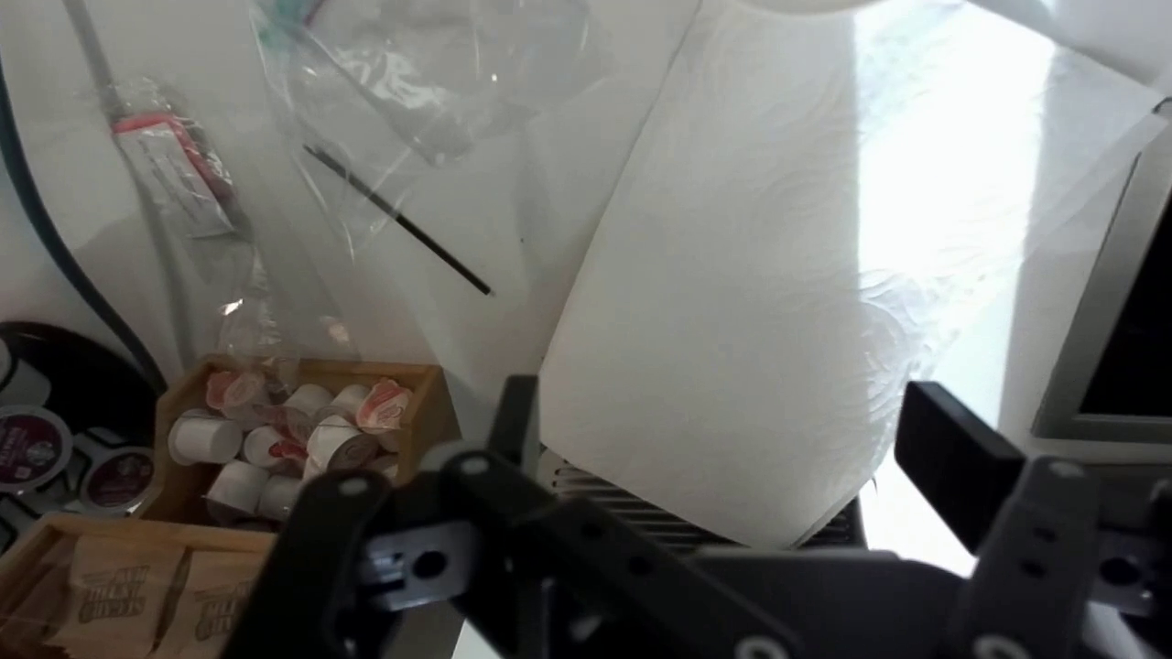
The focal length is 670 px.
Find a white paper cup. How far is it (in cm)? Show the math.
Pixel: (205, 437)
Edges: (205, 413), (205, 462)
Span in the image = 462 − 413 = 49 px
True span ≈ 3.1 cm
Distance from the camera = focal length × true span ÷ span in the image = 670 × 3.1 ÷ 49 = 42.4 cm
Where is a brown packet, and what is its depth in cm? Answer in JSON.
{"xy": [124, 568], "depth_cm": 33.2}
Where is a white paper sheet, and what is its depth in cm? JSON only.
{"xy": [876, 143], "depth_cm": 29.0}
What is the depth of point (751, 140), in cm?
29.9
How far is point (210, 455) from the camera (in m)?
0.420
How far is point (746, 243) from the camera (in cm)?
32.9
